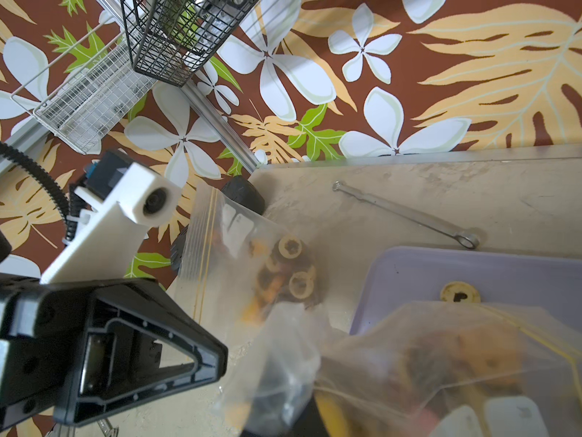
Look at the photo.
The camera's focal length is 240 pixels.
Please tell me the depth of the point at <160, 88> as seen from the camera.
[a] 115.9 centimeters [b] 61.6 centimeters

b

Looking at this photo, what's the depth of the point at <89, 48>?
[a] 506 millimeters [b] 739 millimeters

a

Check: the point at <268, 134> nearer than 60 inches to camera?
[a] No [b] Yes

b

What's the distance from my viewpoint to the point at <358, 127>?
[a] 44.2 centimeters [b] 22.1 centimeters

a

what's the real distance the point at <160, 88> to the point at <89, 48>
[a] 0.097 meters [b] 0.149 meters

b

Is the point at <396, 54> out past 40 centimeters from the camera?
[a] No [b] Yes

a

